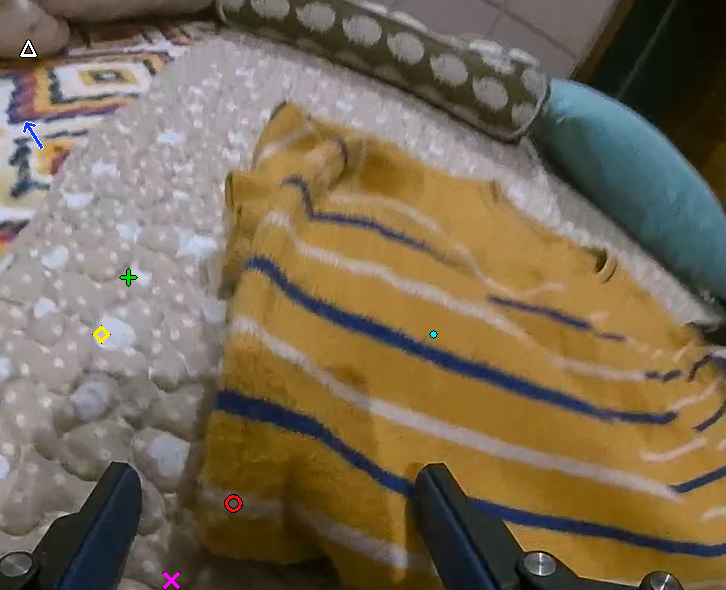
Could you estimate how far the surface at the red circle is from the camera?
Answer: ~93 mm.
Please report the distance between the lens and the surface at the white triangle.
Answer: ~257 mm.
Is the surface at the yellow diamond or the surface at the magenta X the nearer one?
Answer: The surface at the magenta X.
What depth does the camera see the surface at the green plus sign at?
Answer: ~156 mm.
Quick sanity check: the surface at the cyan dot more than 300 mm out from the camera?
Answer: No.
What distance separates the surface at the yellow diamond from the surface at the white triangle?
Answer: ~298 mm.
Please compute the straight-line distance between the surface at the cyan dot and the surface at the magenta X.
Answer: ~106 mm.
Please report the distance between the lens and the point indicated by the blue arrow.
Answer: ~204 mm.
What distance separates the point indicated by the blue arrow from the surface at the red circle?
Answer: ~248 mm.
